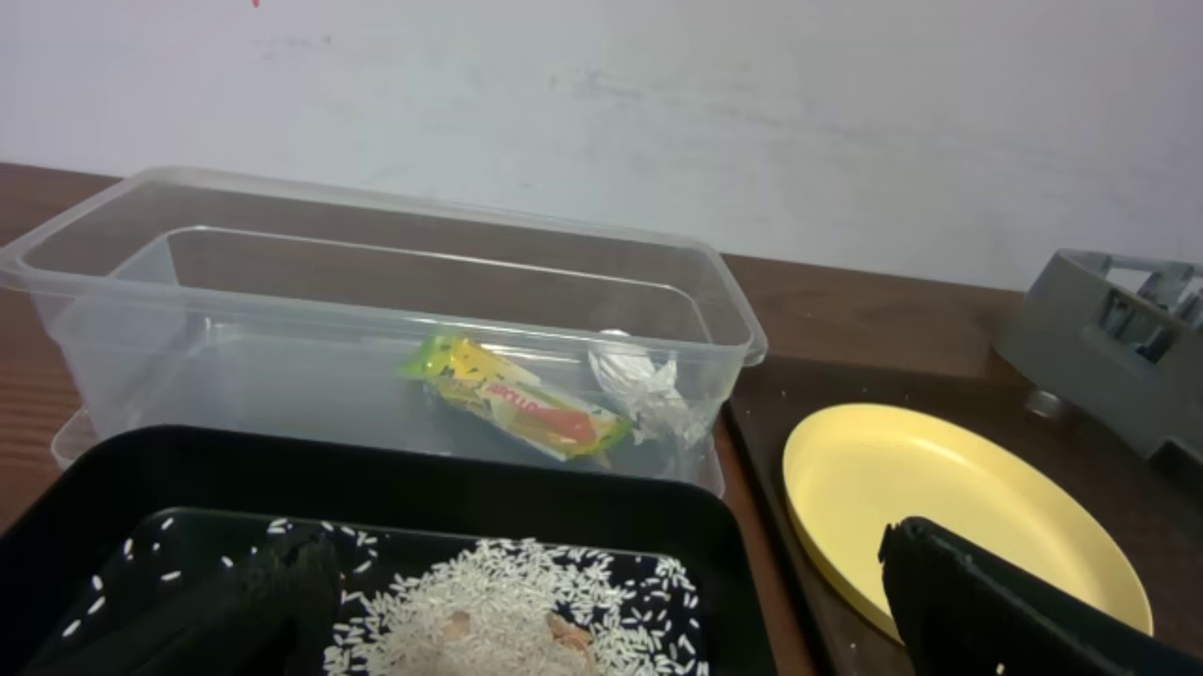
- To slide the yellow plate seen at [884, 466] away from the centre of the photo, which side of it should I push, left or right?
A. right
B. left
- B
- If I pad the canvas so the yellow plate seen at [884, 466] ends up centred, which side needs no padding, right or left?
A. right
B. left
- B
